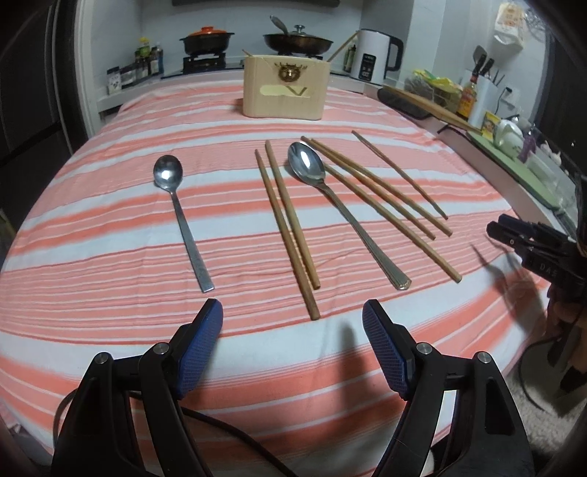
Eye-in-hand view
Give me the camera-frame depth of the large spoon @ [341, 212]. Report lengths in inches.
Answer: 8.3in, roughly.
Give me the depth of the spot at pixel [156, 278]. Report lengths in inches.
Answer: The camera is 5.7in from the spot at pixel [156, 278].
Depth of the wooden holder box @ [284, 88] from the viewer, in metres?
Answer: It's roughly 0.344m from the lens.
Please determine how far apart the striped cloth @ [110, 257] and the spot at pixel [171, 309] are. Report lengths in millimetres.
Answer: I get 85mm.
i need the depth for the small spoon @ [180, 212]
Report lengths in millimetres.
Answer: Maybe 192mm.
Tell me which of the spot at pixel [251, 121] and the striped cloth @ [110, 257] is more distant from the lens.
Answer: The more distant is the spot at pixel [251, 121].
